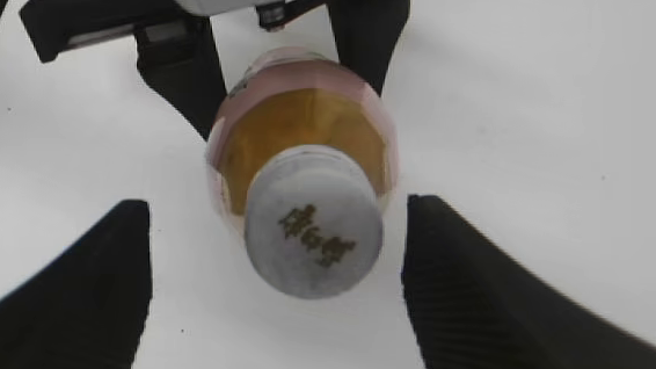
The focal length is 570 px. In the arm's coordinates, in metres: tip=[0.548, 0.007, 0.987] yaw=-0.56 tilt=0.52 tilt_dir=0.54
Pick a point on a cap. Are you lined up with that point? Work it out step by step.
Cap: at (314, 225)
Going straight down, the gripper lands at: (282, 242)
Offset right in the picture ≈ 0.007 m
Offset up in the picture ≈ 0.004 m
Picture right, in the arm's axes = (cos(yaw), sin(yaw)) = (cos(-0.56), sin(-0.56)) = (0.847, -0.531)
Picture up, in the arm's axes = (-sin(yaw), cos(yaw)) = (0.531, 0.847)
Move = offset right × picture right + offset up × picture up = 0.007 × (0.847, -0.531) + 0.004 × (0.531, 0.847) = (0.008, 0.000) m
New position = tip + move = (0.548, 0.007) + (0.008, 0.000) = (0.556, 0.007) m
Length of the move = √(0.008² + 0.000²) = 0.008 m
Lined up (within 0.02 m)? 0.008 < 0.02, so yes
